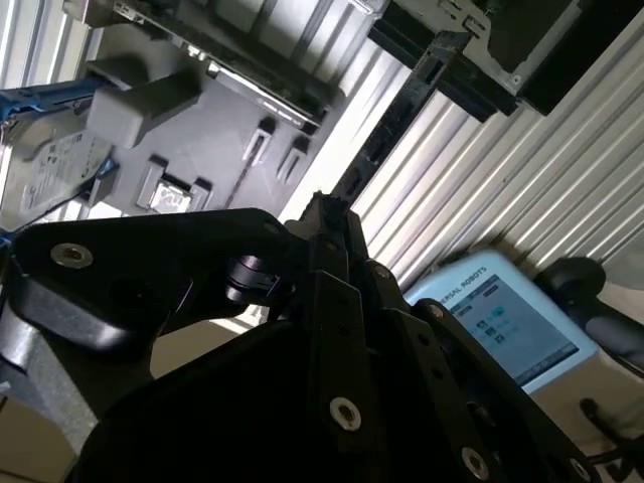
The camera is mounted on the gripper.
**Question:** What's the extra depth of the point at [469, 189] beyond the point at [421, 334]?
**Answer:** Roughly 0.311 metres farther from the camera.

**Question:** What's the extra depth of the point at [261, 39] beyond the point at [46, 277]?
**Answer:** Roughly 0.275 metres farther from the camera.

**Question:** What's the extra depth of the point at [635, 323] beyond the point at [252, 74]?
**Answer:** Roughly 0.103 metres farther from the camera.

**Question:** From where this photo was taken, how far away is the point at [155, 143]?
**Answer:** Roughly 0.378 metres from the viewpoint.

